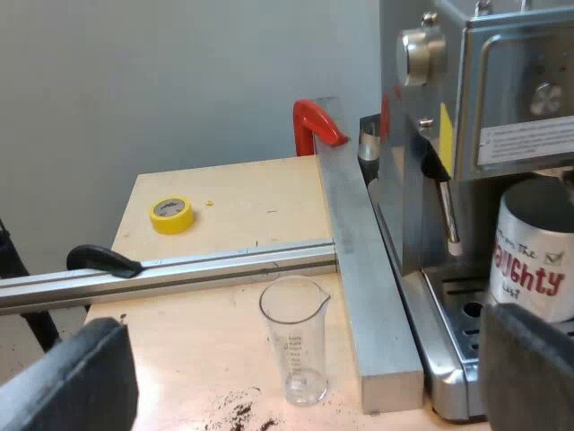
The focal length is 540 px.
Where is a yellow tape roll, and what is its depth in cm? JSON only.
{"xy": [170, 213], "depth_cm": 71.4}
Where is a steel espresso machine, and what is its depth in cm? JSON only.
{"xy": [477, 116], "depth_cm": 31.3}
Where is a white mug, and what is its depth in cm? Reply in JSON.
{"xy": [533, 258], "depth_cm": 42.5}
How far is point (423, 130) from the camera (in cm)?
38.8
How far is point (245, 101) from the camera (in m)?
0.882
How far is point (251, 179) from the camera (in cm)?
80.2
